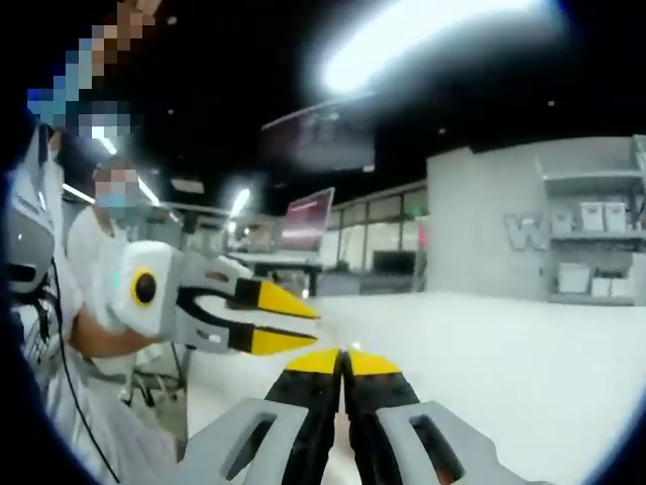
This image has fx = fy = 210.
Looking at this photo, what's the depth of the spot at pixel x=183, y=202? [meters] Number only.

3.93

In the actual world, the spot at pixel x=183, y=202 is how far from the spot at pixel x=367, y=162? [meters] Number only.

4.96

How far into the scene is the spot at pixel x=467, y=183, counting from the camera? [meters] Number only.

2.65

Give me the range from the camera to the spot at pixel x=235, y=218. [meters] Number only.

4.68

How far into the scene is the spot at pixel x=231, y=225, counting from the camera? [meters] Number only.

4.62

How much larger is the depth of the spot at pixel x=152, y=222 than that of the spot at pixel x=367, y=162? [meters] Number only.

2.54

Estimate, in the real 3D scene, the distance from the spot at pixel x=235, y=218 to the spot at pixel x=152, y=222. [meters] Number only.

2.05

